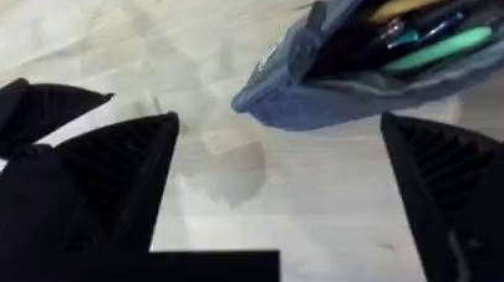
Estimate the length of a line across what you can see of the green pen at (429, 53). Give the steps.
Physical size ~ 7.0 cm
Edges: (384, 70), (492, 30)
Size in pixels = sqrt((492 - 384)**2 + (70 - 30)**2) = 115 px
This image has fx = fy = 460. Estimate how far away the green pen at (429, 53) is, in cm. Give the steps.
Depth = focal length * physical size / size in pixels = 460 * 7.0 / 115 = 28.0 cm
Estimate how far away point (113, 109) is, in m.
0.552
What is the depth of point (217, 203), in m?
0.480
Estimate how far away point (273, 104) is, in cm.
32.8
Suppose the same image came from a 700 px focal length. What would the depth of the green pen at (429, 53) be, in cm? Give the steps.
Depth = focal length * physical size / size in pixels = 700 * 7.0 / 115 = 42.6 cm
